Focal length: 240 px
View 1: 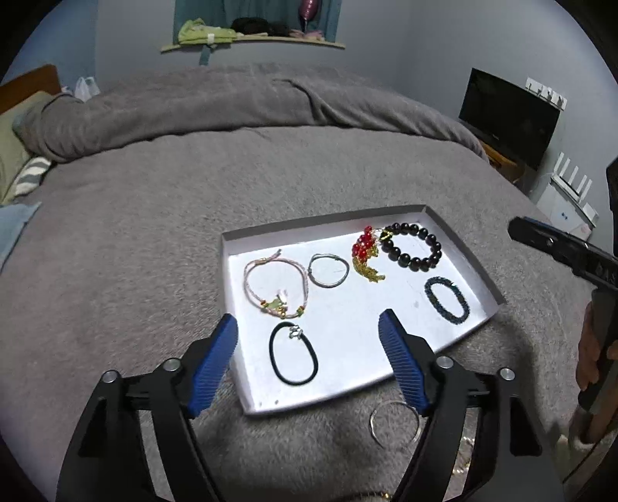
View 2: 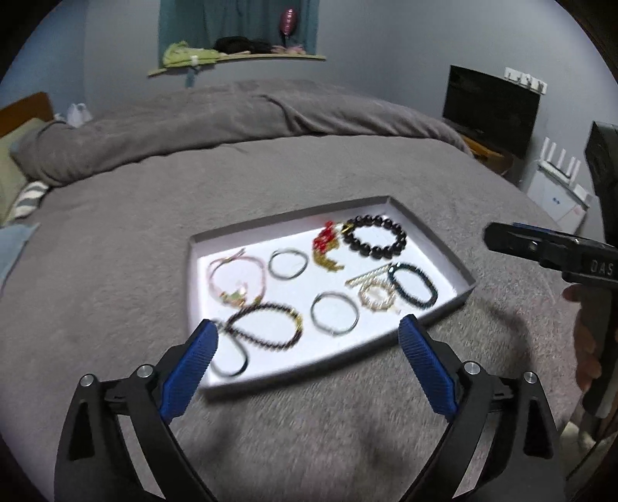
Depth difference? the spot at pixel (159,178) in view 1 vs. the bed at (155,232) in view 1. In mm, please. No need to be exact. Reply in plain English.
Depth difference is 89 mm.
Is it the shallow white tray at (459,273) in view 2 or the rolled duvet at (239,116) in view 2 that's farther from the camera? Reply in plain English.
I'd go with the rolled duvet.
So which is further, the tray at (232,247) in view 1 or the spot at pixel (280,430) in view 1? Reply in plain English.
The tray at (232,247) in view 1 is more distant.
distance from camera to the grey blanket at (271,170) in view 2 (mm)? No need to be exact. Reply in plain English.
Somewhere near 470 mm.
